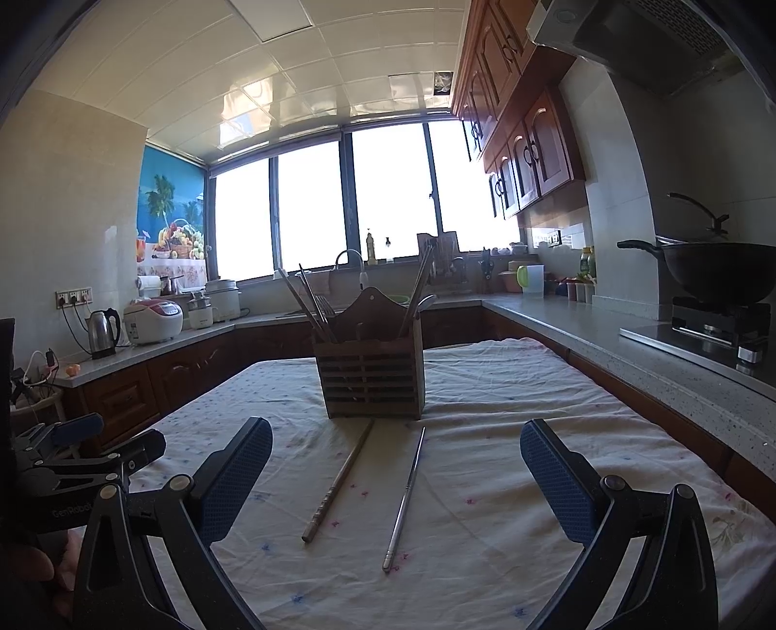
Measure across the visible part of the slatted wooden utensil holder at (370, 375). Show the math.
Actual size ~ 19.4 cm
Edges: (364, 289), (371, 417)
Size in pixels = sqrt((371 - 364)**2 + (417 - 289)**2) = 128 px
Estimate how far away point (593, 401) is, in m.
0.356
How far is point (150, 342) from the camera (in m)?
1.137
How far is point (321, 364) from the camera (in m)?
0.423
